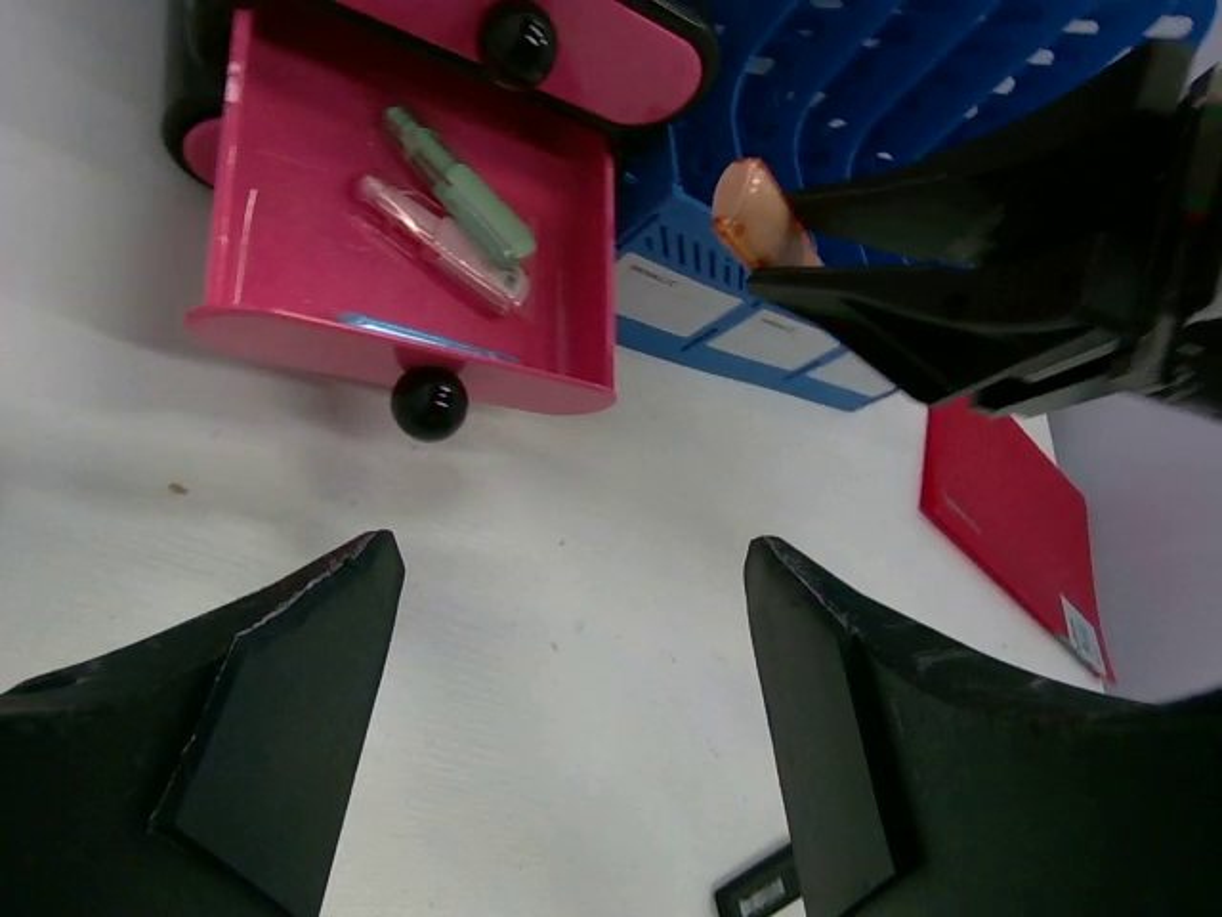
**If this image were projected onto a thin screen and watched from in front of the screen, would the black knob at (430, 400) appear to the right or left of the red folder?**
Left.

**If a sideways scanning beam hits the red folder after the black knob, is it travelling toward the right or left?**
Right.

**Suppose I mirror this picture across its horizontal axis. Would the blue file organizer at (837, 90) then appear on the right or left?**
Right.

